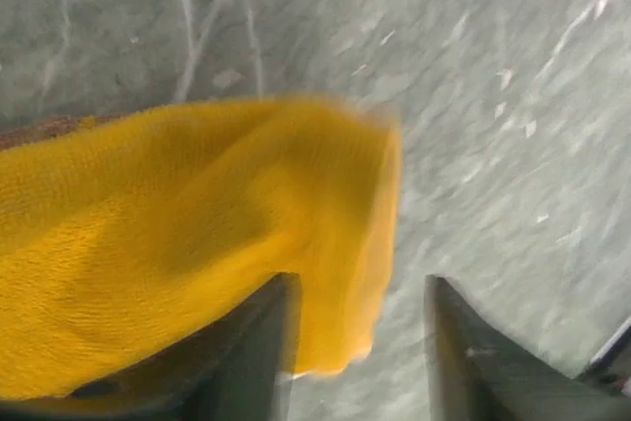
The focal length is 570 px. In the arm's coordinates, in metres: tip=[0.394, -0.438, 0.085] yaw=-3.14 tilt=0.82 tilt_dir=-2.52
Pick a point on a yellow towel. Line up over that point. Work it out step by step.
Yellow towel: pixel (29, 261)
Going straight down, the gripper lands at: (286, 230)
Error right in the image ≈ -0.066 m
Error up in the image ≈ 0.006 m, after correcting for the viewing angle (in raw pixels, the point is below the landing spot)
Image right, in the arm's axes = (cos(yaw), sin(yaw)) = (cos(-3.14), sin(-3.14)) = (-1.000, -0.002)
Image up, in the arm's axes = (-sin(yaw), cos(yaw)) = (0.002, -1.000)
Move = error right × image right + error up × image up = -0.066 × (-1.000, -0.002) + 0.006 × (0.002, -1.000) = (0.066, -0.006) m
Goal = tip + move = (0.394, -0.438) + (0.066, -0.006) = (0.460, -0.444) m
Distance to move = √(0.066² + (-0.006)²) = 0.066 m
Lined up to begin with (within 0.02 m)? 0.066 ≥ 0.02, so no
